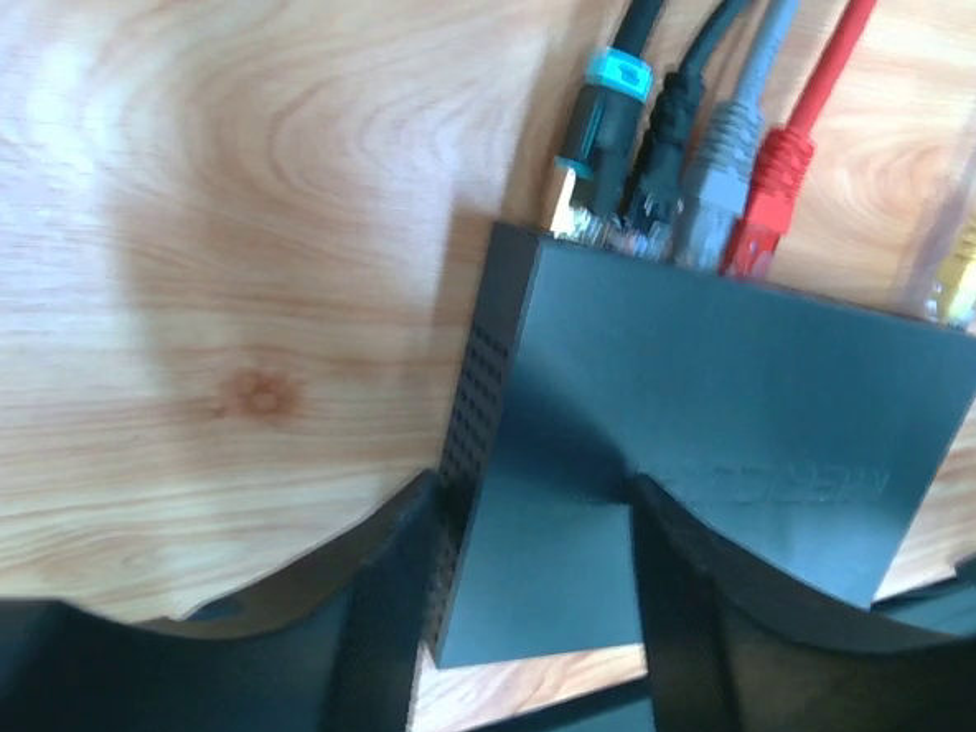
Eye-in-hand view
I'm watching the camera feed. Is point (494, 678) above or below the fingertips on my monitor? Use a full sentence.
In the camera image, point (494, 678) is below the fingertips.

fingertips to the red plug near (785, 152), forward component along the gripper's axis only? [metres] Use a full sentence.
For the fingertips to be even with the red plug near (785, 152), the arm must advance 0.055 m.

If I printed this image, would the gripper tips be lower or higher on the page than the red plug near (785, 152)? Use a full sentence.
The gripper tips are lower in the image.

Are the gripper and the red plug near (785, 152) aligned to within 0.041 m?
no

